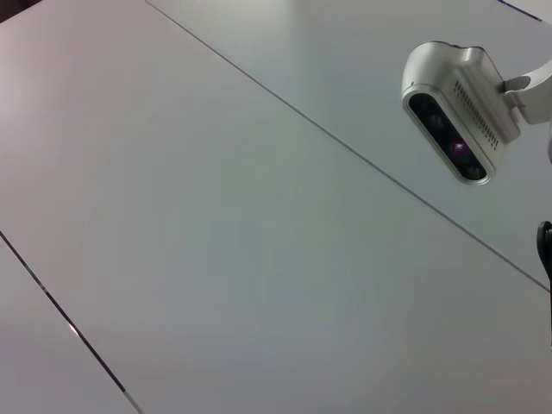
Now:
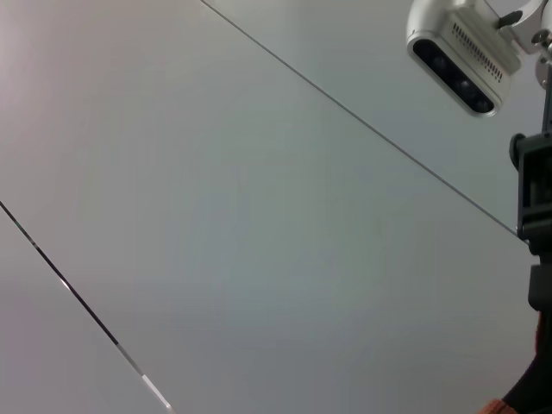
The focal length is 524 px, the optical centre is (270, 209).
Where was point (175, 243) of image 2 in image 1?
[184, 287]
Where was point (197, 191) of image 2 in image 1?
[206, 234]
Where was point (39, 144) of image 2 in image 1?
[51, 188]
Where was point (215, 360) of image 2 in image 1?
[223, 409]
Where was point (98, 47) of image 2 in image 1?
[111, 93]
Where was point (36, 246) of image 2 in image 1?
[46, 290]
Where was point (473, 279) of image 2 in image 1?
[487, 323]
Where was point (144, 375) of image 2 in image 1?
out of view
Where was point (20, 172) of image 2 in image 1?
[31, 216]
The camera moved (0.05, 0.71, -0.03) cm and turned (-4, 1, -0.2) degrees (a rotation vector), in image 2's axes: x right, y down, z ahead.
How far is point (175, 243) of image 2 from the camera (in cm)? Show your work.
In image 1: (184, 287)
Lens distortion: small
With the camera's turn undone = (184, 287) rotated by (4, -1, 0.2) degrees = (175, 250)
Disparity in y = 250 - 243 = 7 px, too small to triangulate
Depth: about 60.4 cm
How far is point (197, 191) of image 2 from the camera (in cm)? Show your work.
In image 1: (206, 234)
Lens distortion: small
With the camera's turn undone = (206, 234) rotated by (4, -1, 0.2) degrees = (197, 197)
Disparity in y = 197 - 191 = 6 px, too small to triangulate
Depth: about 63.7 cm
